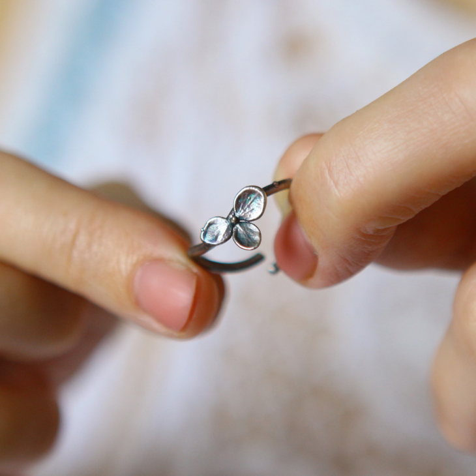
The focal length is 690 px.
(1) I'd like the real length of the silver ring, please. Use cm.
Solution: 1.9cm
(2) How far back from the lens is the polished silver petal @ [250, 203]?
A. 21.4cm
B. 2.8cm
C. 10.9cm
D. 5.6cm
Solution: C
(3) How much distance lies between the silver ring @ [237, 228] and the polished silver petal @ [250, 203], point to point, in cm?
Solution: 0.4cm
